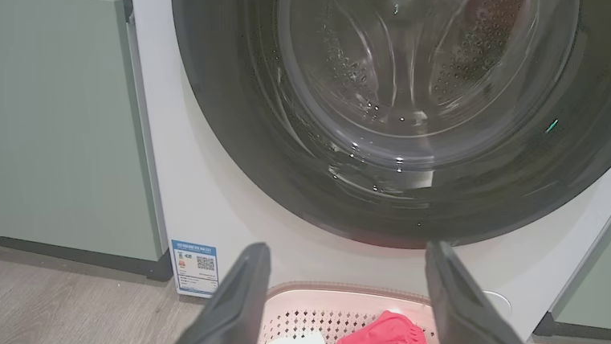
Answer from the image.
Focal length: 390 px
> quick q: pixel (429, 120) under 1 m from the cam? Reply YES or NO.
YES.
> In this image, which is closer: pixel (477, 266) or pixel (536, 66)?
Pixel (536, 66).
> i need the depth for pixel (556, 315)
0.595 m.
